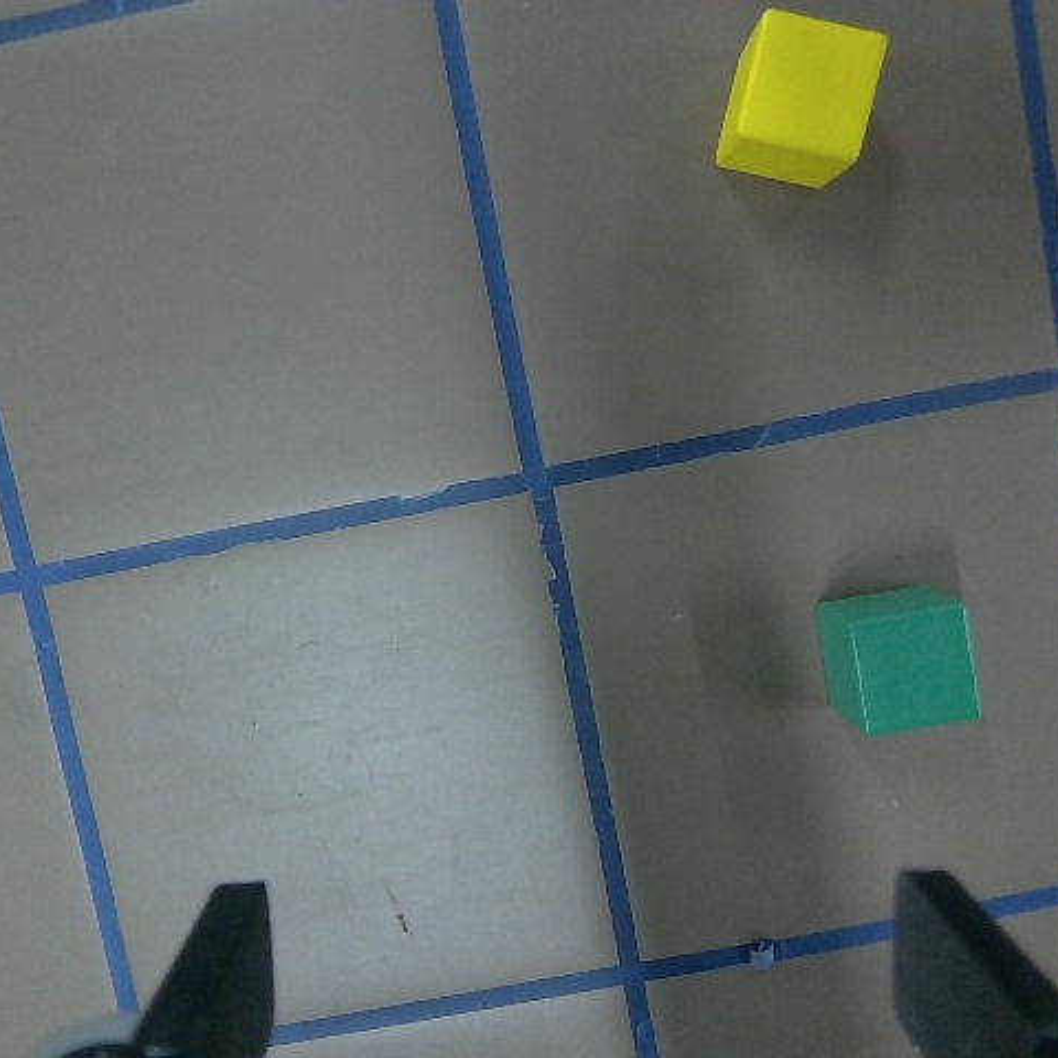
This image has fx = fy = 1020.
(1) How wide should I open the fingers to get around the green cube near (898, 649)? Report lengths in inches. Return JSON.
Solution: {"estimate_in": 2.5}
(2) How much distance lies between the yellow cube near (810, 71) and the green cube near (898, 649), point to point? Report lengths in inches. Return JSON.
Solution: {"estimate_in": 9.1}
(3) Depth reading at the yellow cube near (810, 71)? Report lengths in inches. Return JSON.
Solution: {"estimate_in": 15.5}
